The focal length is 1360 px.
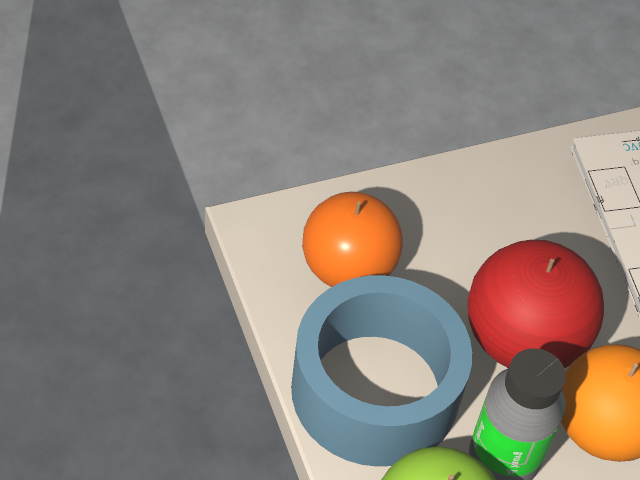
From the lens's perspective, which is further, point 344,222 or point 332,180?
point 332,180

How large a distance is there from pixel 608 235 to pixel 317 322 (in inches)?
8.97

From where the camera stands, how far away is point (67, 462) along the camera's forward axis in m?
1.638

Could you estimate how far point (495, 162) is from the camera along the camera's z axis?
0.923m

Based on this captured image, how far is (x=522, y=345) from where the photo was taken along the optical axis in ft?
2.548

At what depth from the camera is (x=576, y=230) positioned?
0.893 metres

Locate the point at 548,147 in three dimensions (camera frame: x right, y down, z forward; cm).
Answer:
(15.7, -6.4, 93.5)

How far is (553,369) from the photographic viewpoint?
0.717 meters

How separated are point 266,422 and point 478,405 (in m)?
0.907

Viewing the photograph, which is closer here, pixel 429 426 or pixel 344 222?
pixel 429 426

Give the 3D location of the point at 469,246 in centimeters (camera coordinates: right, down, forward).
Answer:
(9.7, 0.4, 87.8)

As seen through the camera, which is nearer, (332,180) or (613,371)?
(613,371)

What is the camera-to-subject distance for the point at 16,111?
6.443ft

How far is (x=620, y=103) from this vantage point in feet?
6.774

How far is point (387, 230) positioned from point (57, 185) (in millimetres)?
1149

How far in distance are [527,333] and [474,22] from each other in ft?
4.709

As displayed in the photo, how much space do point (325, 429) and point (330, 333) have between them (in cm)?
6.4

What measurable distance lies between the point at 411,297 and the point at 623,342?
147 mm

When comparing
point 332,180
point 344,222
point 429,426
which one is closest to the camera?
point 429,426

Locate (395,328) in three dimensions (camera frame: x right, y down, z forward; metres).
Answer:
(0.046, 0.054, 0.820)

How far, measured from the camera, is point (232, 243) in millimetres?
865

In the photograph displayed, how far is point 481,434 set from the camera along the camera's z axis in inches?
29.79

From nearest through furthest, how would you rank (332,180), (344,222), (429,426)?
(429,426), (344,222), (332,180)
